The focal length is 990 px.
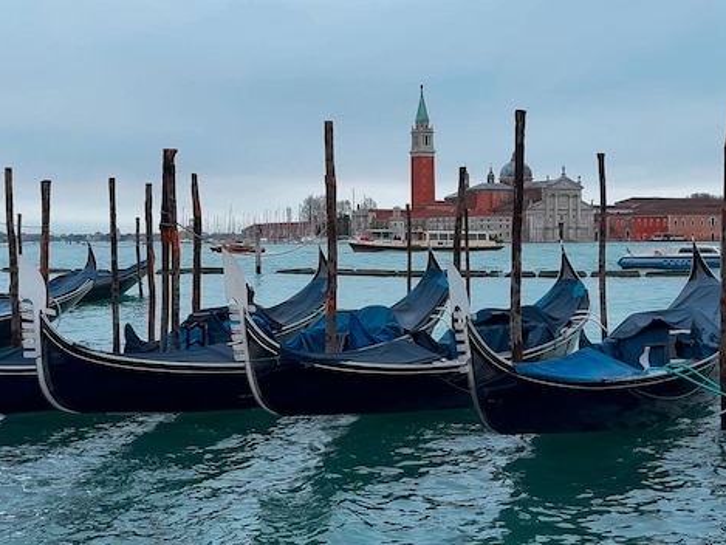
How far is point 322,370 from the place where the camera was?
250 inches

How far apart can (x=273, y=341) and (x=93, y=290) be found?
1347 centimetres

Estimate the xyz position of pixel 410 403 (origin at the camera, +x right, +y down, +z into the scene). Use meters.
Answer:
(0.33, 0.90, 6.85)

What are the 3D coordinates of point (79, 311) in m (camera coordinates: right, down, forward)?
(-4.90, 0.68, 17.10)

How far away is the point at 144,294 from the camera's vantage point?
73.9 ft

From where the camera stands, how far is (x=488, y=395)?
224 inches

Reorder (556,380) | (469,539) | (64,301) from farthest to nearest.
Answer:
(64,301)
(556,380)
(469,539)

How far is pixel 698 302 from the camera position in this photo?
8.80 m

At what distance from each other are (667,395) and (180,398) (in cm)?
325

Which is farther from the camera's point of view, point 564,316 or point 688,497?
point 564,316

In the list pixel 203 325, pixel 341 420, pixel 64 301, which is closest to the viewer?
pixel 341 420

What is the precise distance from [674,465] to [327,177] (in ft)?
11.4

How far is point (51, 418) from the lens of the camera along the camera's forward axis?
22.9 feet

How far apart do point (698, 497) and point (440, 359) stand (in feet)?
7.24

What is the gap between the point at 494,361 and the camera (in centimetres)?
562

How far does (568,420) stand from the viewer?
5.97 metres

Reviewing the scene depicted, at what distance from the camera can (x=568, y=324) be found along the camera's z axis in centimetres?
896

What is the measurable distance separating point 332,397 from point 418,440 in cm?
63

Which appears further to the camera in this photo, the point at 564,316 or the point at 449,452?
the point at 564,316

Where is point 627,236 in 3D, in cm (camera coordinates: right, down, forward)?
(1899, -261, 7111)

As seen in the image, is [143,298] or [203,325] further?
[143,298]

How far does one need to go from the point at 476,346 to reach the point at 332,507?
1209mm

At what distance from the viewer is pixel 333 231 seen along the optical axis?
813 cm
